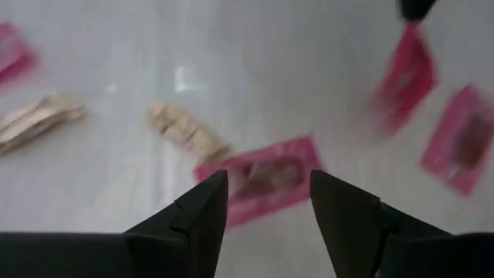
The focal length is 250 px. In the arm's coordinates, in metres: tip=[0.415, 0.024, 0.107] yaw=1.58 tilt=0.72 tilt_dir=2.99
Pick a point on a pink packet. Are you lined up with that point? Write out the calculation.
Pink packet: at (268, 171)
Where the gripper would land, going straight down: (244, 208)
Error right in the picture ≈ 0.020 m
Error up in the picture ≈ 0.032 m
Picture right, in the arm's axes = (cos(yaw), sin(yaw)) = (cos(1.58), sin(1.58)) = (-0.009, 1.000)
Picture up, in the arm's axes = (-sin(yaw), cos(yaw)) = (-1.000, -0.009)
Move = error right × picture right + error up × picture up = 0.020 × (-0.009, 1.000) + 0.032 × (-1.000, -0.009) = (-0.032, 0.020) m
Goal = tip + move = (0.415, 0.024) + (-0.032, 0.020) = (0.383, 0.044) m
Length of the move = √((-0.032)² + 0.020²) = 0.038 m
Lined up (within 0.02 m)? 0.038 ≥ 0.02, so no
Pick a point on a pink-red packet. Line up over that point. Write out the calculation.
Pink-red packet: at (390, 106)
Where the gripper would land, going straight down: (244, 208)
Error right in the picture ≈ 0.149 m
Error up in the picture ≈ 0.104 m
Picture right, in the arm's axes = (cos(yaw), sin(yaw)) = (cos(1.58), sin(1.58)) = (-0.009, 1.000)
Picture up, in the arm's axes = (-sin(yaw), cos(yaw)) = (-1.000, -0.009)
Move = error right × picture right + error up × picture up = 0.149 × (-0.009, 1.000) + 0.104 × (-1.000, -0.009) = (-0.105, 0.148) m
Goal = tip + move = (0.415, 0.024) + (-0.105, 0.148) = (0.310, 0.172) m
Length of the move = √((-0.105)² + 0.148²) = 0.181 m
Lined up before the move (within 0.02 m)? 0.181 ≥ 0.02, so no
